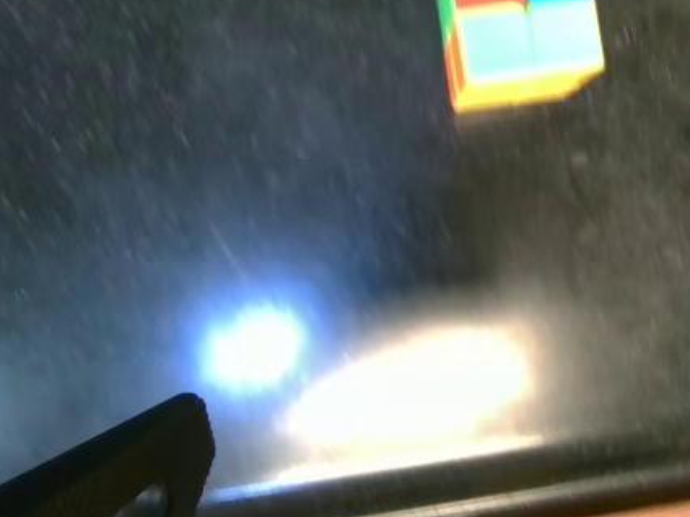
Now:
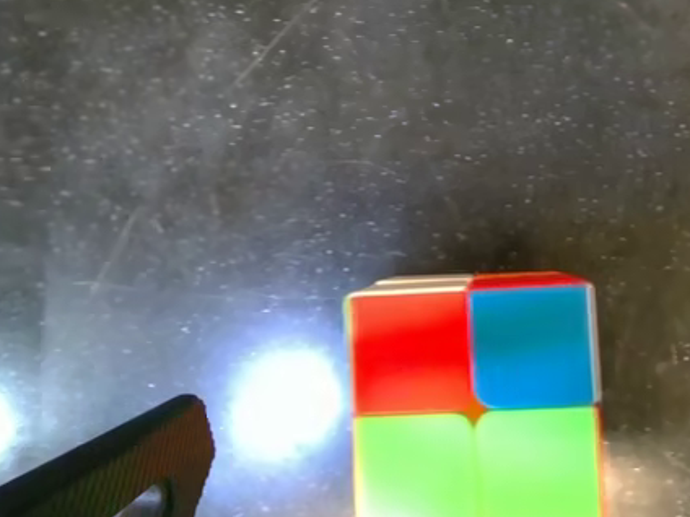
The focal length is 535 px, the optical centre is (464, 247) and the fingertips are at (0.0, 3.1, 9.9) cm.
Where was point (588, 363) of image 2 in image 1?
out of view
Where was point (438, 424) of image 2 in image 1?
[505, 9]
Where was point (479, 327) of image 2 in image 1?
out of view
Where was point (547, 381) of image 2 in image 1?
out of view
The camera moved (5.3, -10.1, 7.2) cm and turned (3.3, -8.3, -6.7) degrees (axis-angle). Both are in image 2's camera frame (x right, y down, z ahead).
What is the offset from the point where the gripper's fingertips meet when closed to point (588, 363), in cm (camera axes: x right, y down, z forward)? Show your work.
Same point in image 1: out of view, so can't triangulate
Depth ≈ 10.5 cm
Right of the camera = (x - centre x) · depth / focal length = (588 - 464) · 10.5 / 535 = 2.4 cm
Down from the camera = (y - centre y) · depth / focal length = (363 - 247) · 10.5 / 535 = 2.3 cm
Offset = (right, down, depth) - fingertips = (2.4, 2.3, 10.5) - (0.0, 3.1, 9.9) = (2.4, -0.8, 0.6) cm
Between the fingers? maybe
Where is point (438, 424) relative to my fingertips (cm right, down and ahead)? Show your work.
Same point in image 1: (505, 9)
Lens distortion: small
Corrected for the turn = (505, 9) rotated by (-3.3, 8.3, 6.7) degrees = (608, 50)
Disparity in y = 50 - 424 = -374 px
Pixels from centre = 50 - 247 = -197 px
Depth = (focal length · move down - pixels from centre · move ahead) / disparity = (535 · (-10.1) - (-197) · 7.2) / (-374) = (-5403.5 - (-1418.4)) / (-374) = -3985.1 / (-374) = 10.7 cm
Right of the camera = (x - centre x) · depth / focal length = (438 - 464) · 10.7 / 535 = -0.5 cm
Down from the camera = (y - centre y) · depth / focal length = (424 - 247) · 10.7 / 535 = 3.5 cm
Offset = (right, down, depth) - fingertips = (-0.5, 3.5, 10.7) - (0.0, 3.1, 9.9) = (-0.5, 0.4, 0.8) cm
Between the fingers? yes
